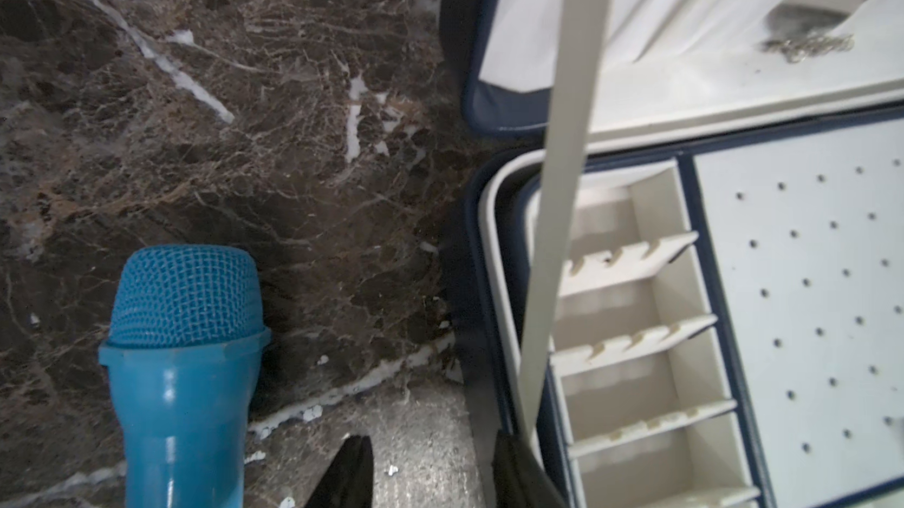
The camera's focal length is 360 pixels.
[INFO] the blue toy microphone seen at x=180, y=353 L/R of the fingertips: left
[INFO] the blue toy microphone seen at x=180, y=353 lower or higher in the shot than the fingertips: higher
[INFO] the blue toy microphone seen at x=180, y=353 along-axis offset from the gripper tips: 2.2cm
